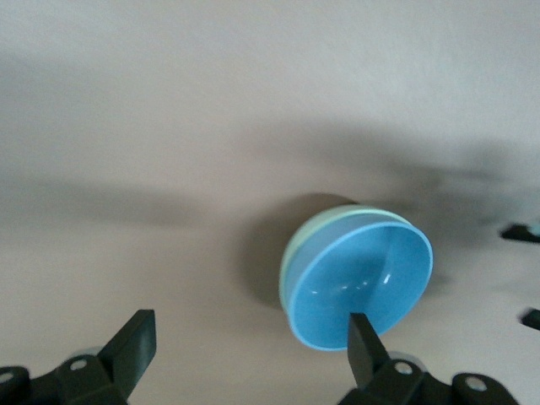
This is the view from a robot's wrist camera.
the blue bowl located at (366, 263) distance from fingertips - 7.4 in.
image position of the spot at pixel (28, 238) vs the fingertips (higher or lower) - Higher.
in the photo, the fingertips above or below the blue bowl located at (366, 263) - Below.
